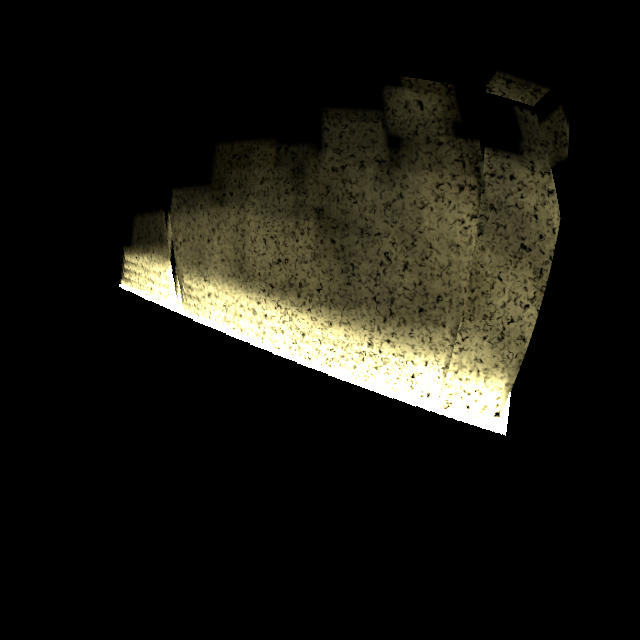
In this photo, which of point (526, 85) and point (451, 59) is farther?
point (451, 59)

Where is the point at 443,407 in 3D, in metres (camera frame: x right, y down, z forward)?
(0.798, 0.565, 1.884)

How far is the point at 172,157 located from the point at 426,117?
2.186m

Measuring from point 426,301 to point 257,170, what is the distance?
1.387 metres

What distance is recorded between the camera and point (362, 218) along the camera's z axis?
1.704 metres

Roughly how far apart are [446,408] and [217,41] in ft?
10.239

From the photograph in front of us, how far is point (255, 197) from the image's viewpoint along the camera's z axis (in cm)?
204.9

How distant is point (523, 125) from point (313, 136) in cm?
115.6

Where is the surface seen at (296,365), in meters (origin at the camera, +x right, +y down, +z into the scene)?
(-0.180, 0.348, 2.396)

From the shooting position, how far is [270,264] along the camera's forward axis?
7.257ft

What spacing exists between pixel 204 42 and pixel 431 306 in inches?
102.92

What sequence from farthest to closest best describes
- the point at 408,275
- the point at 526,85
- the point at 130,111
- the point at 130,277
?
the point at 130,277
the point at 130,111
the point at 408,275
the point at 526,85

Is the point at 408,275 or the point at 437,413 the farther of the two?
the point at 437,413

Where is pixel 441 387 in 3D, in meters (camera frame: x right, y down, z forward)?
(0.756, 0.420, 1.840)

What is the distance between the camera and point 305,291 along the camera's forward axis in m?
2.134

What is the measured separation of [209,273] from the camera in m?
2.643

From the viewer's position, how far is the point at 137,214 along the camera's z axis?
3016mm

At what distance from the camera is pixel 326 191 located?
1753 mm

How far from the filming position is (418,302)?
1720 mm

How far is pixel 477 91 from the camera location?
1089 millimetres

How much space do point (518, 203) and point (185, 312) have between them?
3.064 metres

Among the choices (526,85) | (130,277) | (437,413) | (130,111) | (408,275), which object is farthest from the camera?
(130,277)
